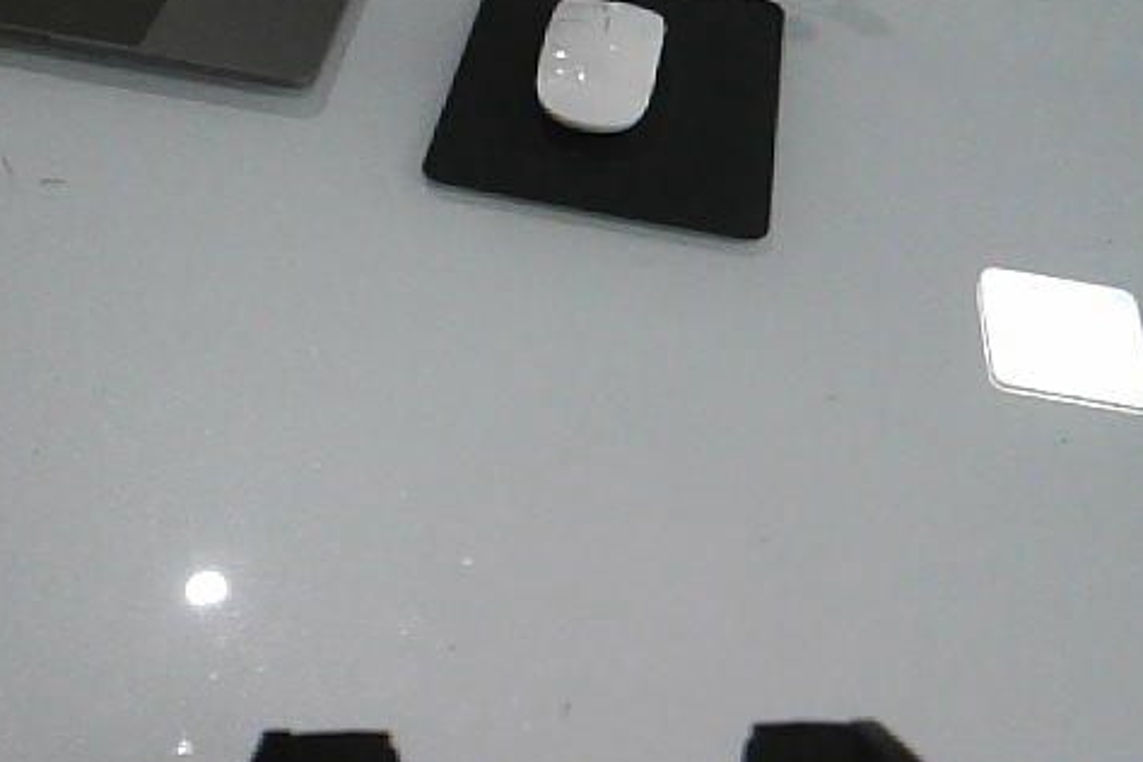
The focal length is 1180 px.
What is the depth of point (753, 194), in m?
0.569
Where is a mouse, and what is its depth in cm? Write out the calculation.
Location: (599, 59)
Edges: (541, 54), (655, 77)
Apparent span = √((655 − 541)² + (77 − 54)²) = 116 px
Actual span ≈ 5.7 cm
Distance = focal length × actual span ÷ apparent span = 1180 × 5.7 ÷ 116 = 58.0 cm
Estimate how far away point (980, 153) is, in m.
0.612
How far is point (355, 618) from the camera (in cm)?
41.0
